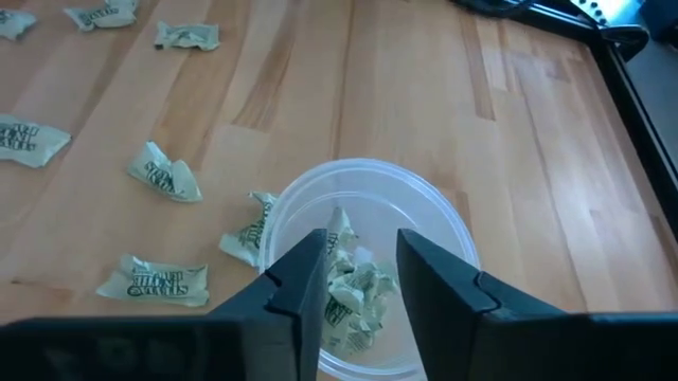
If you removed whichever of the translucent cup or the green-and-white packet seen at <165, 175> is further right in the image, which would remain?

the green-and-white packet

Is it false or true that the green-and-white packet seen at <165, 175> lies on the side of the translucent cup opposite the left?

false

